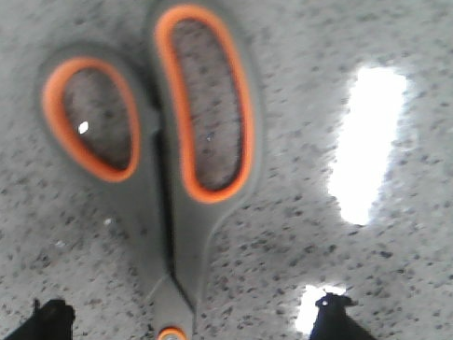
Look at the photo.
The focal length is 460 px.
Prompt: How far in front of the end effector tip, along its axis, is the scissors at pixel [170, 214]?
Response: 5 cm.

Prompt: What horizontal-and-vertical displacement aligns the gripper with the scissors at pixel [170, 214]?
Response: Left 1 cm; up 1 cm.

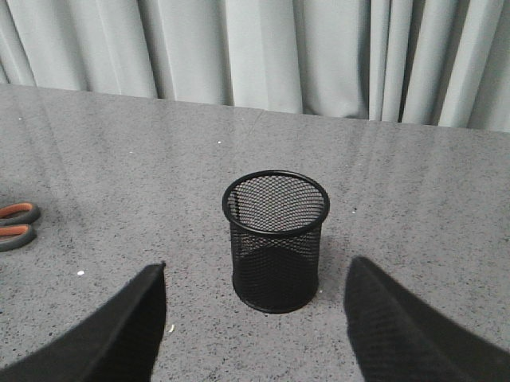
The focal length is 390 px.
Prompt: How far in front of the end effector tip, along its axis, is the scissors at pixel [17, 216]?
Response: 31 cm.

